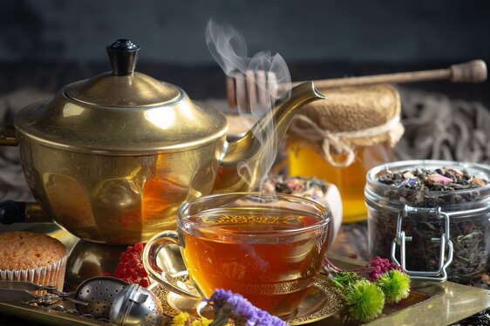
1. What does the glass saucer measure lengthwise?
117 millimeters
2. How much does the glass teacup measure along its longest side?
107 millimeters
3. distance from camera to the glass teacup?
754 millimeters
